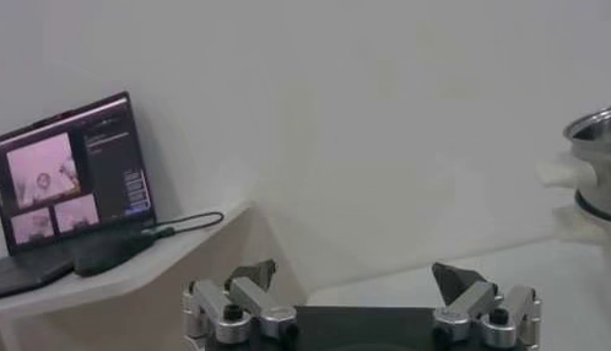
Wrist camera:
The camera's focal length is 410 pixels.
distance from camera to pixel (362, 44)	0.687 m
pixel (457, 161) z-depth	0.675 m
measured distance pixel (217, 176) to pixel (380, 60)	0.377 m
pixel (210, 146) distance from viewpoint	0.794 m
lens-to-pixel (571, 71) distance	0.604 m
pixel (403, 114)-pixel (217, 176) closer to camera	Pixel (403, 114)
